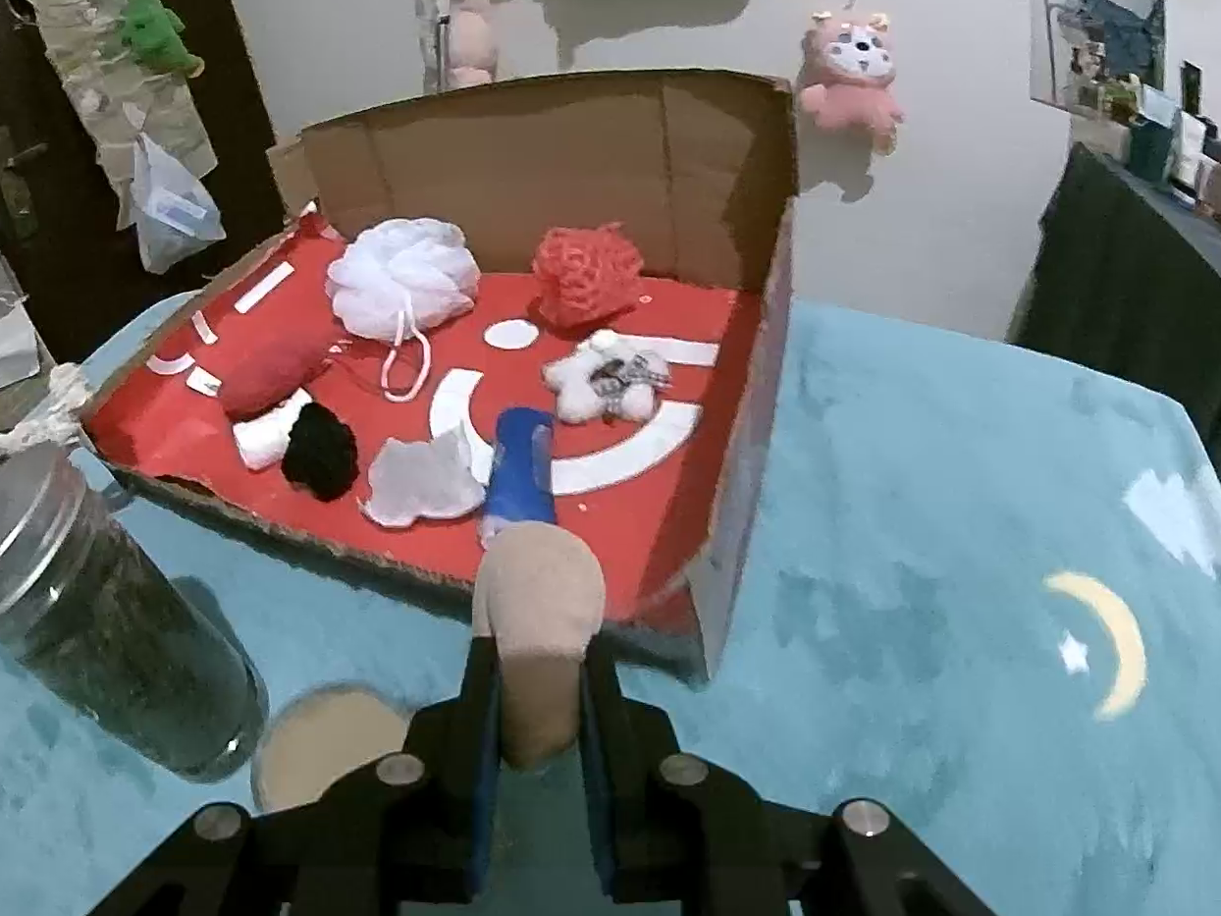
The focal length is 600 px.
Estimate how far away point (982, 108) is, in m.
0.644
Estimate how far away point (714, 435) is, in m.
0.257
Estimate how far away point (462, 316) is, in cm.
37.0
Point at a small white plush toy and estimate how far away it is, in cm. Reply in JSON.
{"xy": [609, 378], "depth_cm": 28.2}
